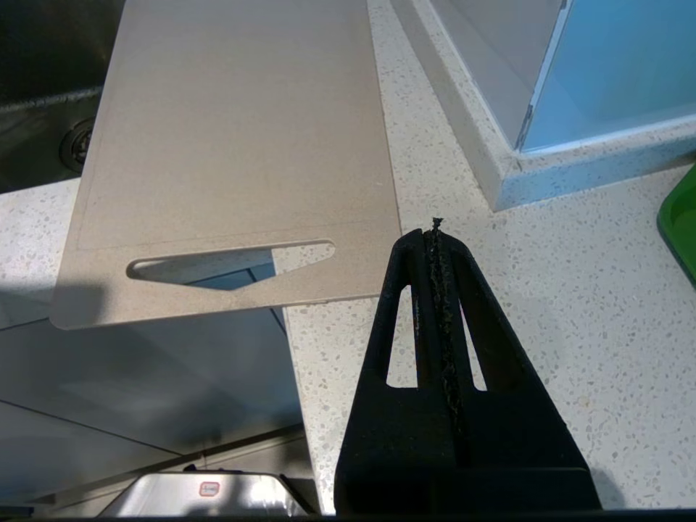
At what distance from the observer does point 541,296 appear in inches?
13.05

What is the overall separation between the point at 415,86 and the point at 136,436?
2.571 feet

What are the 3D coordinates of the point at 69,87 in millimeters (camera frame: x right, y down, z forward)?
(-445, -279, 778)

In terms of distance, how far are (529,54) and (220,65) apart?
0.306 meters

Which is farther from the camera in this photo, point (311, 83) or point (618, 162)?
point (311, 83)

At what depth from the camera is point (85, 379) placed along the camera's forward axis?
0.558 metres

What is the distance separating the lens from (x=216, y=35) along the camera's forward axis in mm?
482

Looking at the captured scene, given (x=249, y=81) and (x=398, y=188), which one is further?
(x=249, y=81)

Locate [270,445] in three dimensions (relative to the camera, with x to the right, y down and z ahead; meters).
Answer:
(-0.198, 0.478, 1.213)

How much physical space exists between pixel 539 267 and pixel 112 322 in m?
0.317

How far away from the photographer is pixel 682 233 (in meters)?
0.348

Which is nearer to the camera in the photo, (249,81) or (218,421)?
(249,81)

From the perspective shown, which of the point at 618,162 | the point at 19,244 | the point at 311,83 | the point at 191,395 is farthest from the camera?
the point at 191,395

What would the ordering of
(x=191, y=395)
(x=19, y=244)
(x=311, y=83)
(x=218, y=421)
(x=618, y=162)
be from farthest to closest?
1. (x=218, y=421)
2. (x=191, y=395)
3. (x=311, y=83)
4. (x=19, y=244)
5. (x=618, y=162)

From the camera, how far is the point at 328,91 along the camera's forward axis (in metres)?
0.437

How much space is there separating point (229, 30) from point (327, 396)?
386 millimetres

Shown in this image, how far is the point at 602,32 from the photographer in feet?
0.831

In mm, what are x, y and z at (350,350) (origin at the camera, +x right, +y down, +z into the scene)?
(2, 61, 318)

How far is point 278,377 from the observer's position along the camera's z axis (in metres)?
0.726

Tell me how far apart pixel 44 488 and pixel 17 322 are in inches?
35.58

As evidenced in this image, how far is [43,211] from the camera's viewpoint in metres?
0.400

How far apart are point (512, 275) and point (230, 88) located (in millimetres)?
309

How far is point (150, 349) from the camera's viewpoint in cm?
51.8
